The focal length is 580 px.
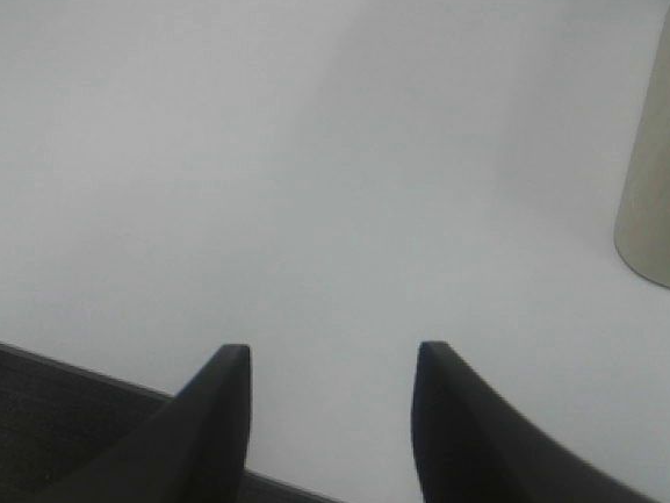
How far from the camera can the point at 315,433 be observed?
0.325 m

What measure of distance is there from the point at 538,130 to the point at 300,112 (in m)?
0.185

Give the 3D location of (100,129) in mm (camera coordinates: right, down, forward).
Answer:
(-177, -92, 437)

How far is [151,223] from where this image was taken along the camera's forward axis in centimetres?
39.4

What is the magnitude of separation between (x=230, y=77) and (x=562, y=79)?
27.3 centimetres

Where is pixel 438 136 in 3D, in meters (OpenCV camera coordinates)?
(0.079, -0.088, 0.443)

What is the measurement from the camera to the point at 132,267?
0.375 metres

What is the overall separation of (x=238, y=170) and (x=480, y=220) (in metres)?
0.176

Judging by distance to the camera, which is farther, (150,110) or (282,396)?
(150,110)

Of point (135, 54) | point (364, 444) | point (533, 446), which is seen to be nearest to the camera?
point (533, 446)

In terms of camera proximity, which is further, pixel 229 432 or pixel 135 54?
pixel 135 54

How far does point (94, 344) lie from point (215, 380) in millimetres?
279

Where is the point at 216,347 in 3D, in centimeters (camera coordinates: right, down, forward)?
(-7.1, 5.7, 34.8)

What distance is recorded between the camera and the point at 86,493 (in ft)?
0.223

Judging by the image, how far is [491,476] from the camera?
0.074 metres

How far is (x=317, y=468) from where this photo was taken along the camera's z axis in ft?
1.035

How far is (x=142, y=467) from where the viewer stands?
0.074 metres

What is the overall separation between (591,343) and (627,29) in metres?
0.313

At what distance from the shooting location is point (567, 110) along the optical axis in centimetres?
46.0

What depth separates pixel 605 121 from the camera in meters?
0.455

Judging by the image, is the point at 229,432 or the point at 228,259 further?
the point at 228,259

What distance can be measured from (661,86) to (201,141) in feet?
1.094

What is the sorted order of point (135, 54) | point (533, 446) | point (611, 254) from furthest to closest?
point (135, 54)
point (611, 254)
point (533, 446)
